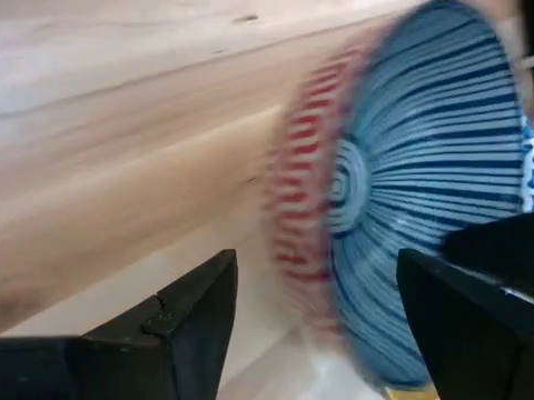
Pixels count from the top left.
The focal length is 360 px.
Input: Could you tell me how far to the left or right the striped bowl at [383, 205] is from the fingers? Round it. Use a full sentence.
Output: Laterally, the striped bowl at [383, 205] lies away from the gripper tips by 4 cm right.
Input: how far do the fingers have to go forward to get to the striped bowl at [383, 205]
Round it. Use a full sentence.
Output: Along the tool axis, the striped bowl at [383, 205] sits beyond the tool tip by 10 cm.
